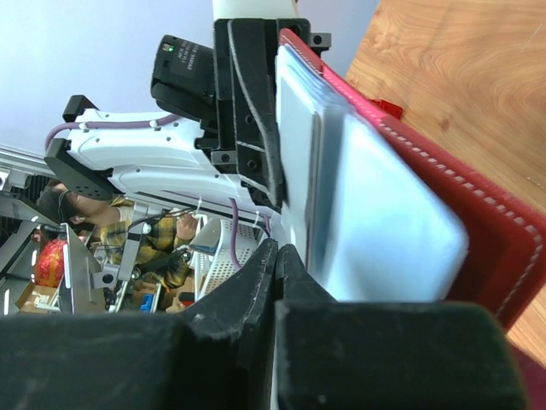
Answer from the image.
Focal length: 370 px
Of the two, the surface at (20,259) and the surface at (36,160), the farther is the surface at (20,259).
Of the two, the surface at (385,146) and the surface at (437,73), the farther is the surface at (437,73).
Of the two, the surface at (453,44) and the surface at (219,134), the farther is the surface at (453,44).
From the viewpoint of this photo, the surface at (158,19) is 652mm away.
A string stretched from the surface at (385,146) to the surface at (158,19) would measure 681mm.
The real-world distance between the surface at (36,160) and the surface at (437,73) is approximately 770mm.
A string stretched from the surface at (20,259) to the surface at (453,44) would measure 5246mm.
